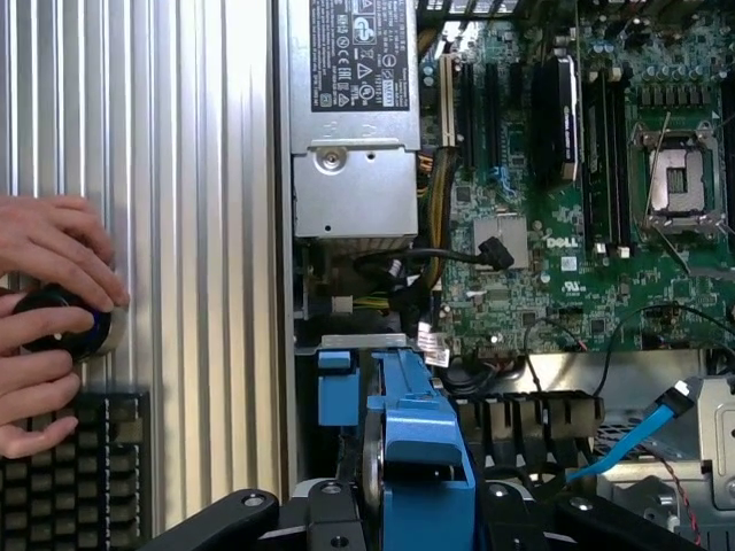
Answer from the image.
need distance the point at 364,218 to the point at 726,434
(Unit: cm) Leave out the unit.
28.2
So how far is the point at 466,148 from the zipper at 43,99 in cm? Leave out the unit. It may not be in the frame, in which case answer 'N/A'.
N/A
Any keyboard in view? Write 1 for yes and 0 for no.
1
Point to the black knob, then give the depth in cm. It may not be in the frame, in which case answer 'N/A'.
85,340, 35.8 centimeters
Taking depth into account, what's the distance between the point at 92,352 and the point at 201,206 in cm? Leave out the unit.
15.2
